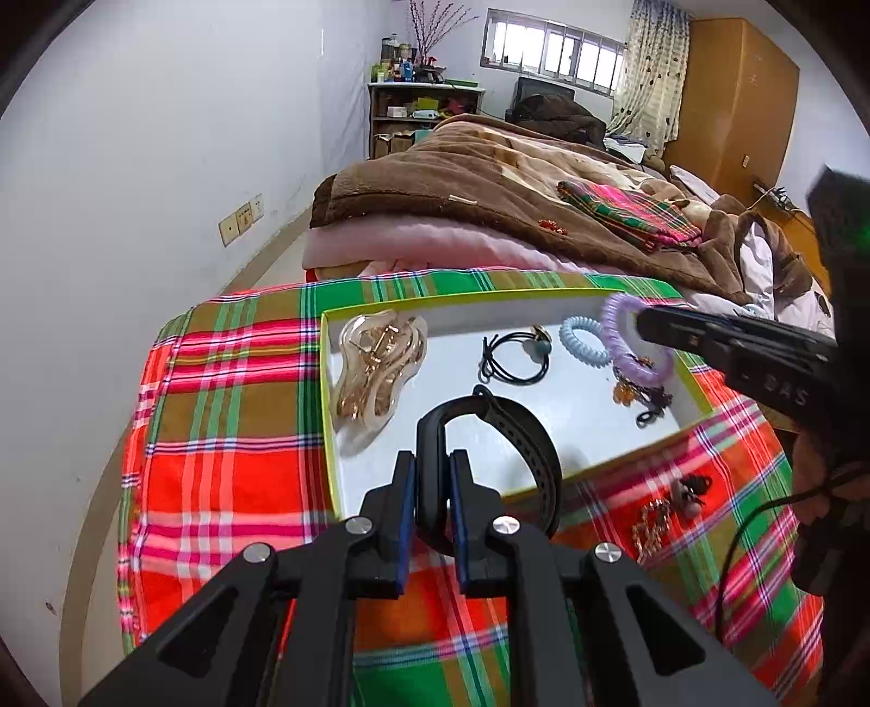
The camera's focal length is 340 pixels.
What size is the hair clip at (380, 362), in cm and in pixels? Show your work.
True span ~ 7.6 cm
Edges: (376, 431), (384, 311)
Span in the image = sqrt((384 - 376)**2 + (431 - 311)**2) = 120 px
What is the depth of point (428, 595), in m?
0.145
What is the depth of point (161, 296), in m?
0.680
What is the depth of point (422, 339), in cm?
24.0
